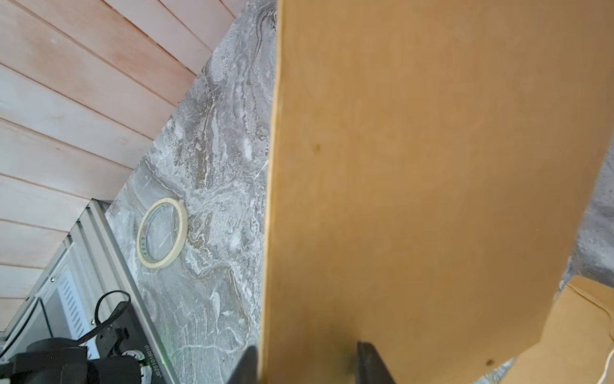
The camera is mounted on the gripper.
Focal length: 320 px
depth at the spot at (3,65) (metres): 0.402
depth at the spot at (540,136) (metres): 0.119
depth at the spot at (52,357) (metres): 0.289
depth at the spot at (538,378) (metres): 0.225
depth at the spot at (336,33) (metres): 0.065
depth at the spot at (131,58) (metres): 0.478
